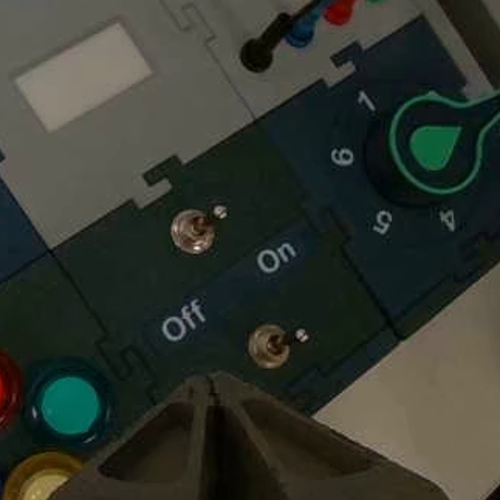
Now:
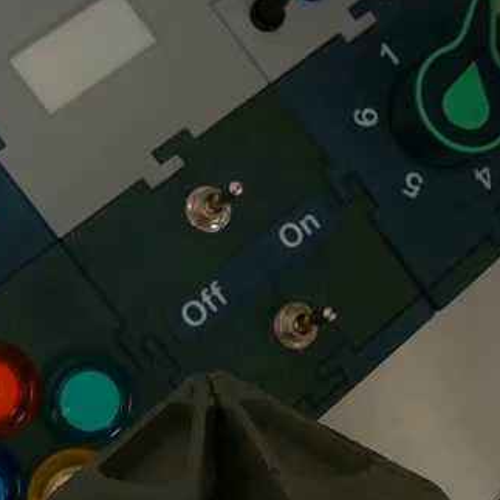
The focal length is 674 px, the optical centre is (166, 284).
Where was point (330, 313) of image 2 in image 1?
[303, 334]
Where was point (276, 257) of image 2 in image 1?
[253, 281]
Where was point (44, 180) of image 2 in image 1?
[39, 193]
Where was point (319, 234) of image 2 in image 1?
[295, 262]
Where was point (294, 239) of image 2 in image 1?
[271, 265]
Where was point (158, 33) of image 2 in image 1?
[155, 65]
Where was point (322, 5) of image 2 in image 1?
[307, 51]
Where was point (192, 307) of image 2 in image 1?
[172, 322]
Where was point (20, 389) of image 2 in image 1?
[3, 391]
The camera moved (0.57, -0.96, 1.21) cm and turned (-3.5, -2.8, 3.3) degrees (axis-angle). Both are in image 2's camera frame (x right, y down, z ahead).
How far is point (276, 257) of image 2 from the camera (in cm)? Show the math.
In image 1: (253, 281)
Lens distortion: small
Without the rotation = (253, 281) rotated by (3.5, 2.8, -3.3) degrees = (285, 234)
Shift in y = 234 - 257 = -23 px
Pixels from centre = 234 - 284 = -50 px
Depth = (focal length · move down - pixels from centre · move ahead) / shift = (674 · (-0.96) - (-50) · 1.21) / (-23) = (-647.04 - (-60.5)) / (-23) = -586.54 / (-23) = 25.5 cm
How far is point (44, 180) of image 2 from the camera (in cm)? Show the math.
In image 1: (39, 193)
Lens distortion: small
Without the rotation = (39, 193) rotated by (3.5, 2.8, -3.3) degrees = (66, 158)
Shift in x = 66 - 44 = 22 px
Pixels from centre = 66 - 166 = -100 px
Depth = (focal length · move right - pixels from centre · move ahead) / shift = (674 · 0.57 - (-100) · 1.21) / 22 = (384.18 - (-121)) / 22 = 505.18 / 22 = 23.0 cm
